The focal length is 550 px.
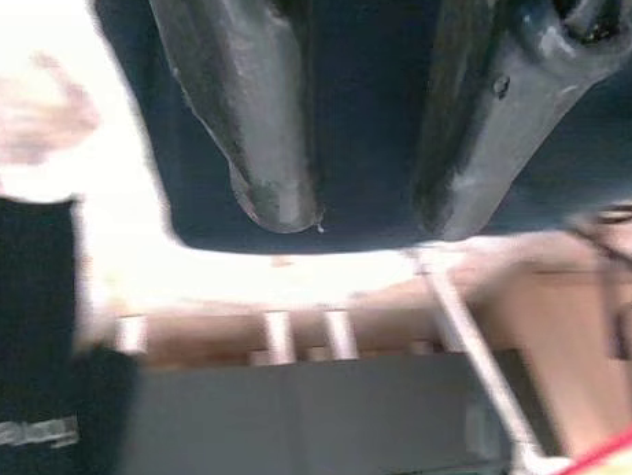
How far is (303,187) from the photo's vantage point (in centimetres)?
8.0

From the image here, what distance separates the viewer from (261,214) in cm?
8.7

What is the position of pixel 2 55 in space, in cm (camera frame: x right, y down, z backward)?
(-48.7, -28.2, -89.3)

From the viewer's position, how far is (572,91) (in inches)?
2.36

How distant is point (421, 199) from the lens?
9.3 centimetres

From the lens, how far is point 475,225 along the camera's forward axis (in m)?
0.089

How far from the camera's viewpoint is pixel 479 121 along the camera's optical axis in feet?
0.215

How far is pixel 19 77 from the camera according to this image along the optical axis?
0.921 meters

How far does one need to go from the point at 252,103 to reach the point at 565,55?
0.112ft

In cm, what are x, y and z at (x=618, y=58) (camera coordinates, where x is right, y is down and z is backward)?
(3.3, -1.9, -5.7)

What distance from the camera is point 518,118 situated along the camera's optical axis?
0.063m

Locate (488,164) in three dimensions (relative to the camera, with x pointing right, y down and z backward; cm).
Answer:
(2.3, -1.0, -7.1)

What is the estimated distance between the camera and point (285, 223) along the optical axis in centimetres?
8.9
